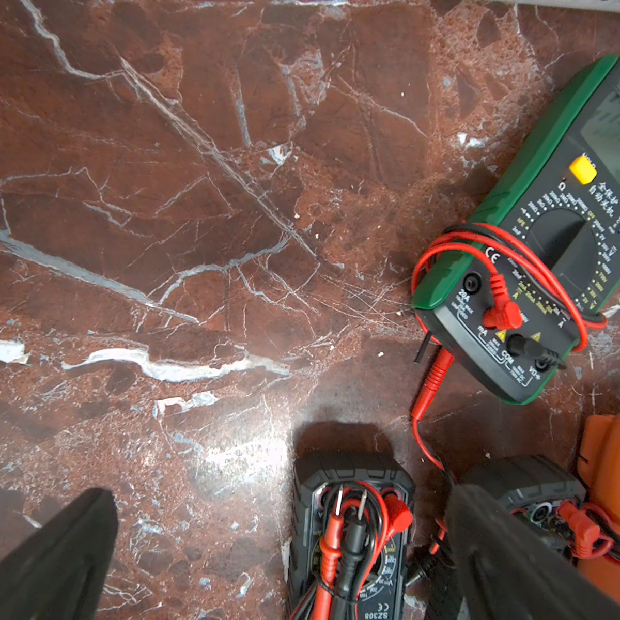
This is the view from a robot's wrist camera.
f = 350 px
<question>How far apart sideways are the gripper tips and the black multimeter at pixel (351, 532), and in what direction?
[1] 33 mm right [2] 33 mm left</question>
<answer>[1]</answer>
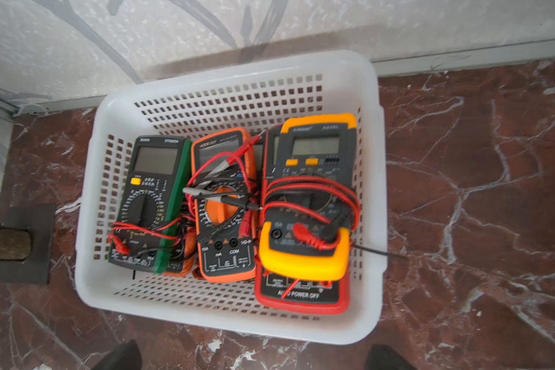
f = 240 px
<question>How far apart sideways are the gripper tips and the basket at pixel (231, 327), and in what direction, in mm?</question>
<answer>20 mm left</answer>
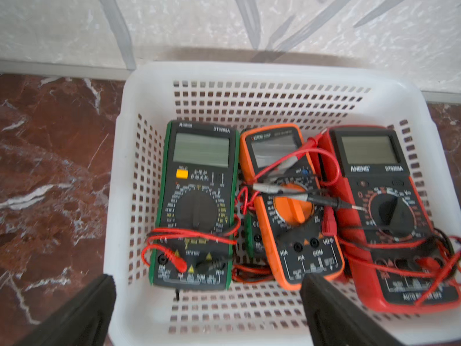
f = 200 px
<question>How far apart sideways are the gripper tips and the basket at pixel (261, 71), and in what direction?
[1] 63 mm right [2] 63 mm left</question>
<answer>[1]</answer>
